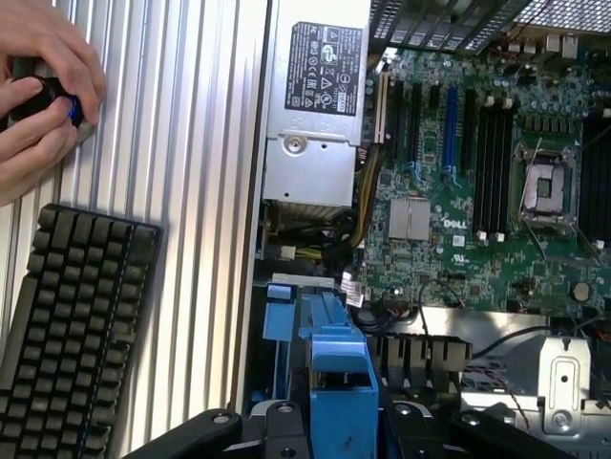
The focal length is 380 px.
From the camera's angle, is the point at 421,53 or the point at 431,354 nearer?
the point at 431,354

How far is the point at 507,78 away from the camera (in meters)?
0.419

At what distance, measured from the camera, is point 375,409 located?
102 mm

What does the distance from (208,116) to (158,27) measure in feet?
0.381

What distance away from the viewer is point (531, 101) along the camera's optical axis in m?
0.419

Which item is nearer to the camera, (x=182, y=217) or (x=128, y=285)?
(x=128, y=285)

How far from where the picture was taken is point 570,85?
42.4 cm

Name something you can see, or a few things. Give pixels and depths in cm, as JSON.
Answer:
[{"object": "blue carrier", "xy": [334, 358], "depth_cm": 11.1}, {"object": "keyboard", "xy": [68, 326], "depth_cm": 37.3}]

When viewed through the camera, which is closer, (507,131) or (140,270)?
(140,270)

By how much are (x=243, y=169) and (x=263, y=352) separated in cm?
21.8

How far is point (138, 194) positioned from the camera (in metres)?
0.416

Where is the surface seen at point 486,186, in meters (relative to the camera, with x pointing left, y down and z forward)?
(-0.200, -0.052, 0.412)

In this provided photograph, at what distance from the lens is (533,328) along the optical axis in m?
0.374

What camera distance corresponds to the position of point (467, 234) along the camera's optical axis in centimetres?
41.2

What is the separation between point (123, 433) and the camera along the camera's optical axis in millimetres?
406

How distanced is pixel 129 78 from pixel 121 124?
0.053 metres

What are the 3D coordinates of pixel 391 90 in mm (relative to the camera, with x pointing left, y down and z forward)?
(-95, -157, 409)

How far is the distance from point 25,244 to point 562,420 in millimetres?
558
